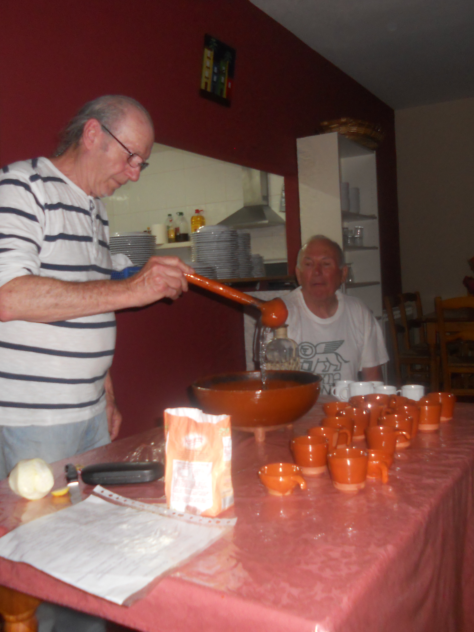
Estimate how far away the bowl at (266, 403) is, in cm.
153.1
